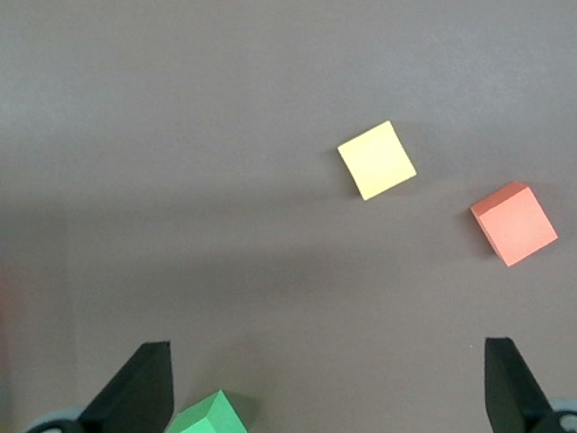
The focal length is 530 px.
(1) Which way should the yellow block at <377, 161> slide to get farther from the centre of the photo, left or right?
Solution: right
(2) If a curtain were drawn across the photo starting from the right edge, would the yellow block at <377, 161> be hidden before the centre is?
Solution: yes
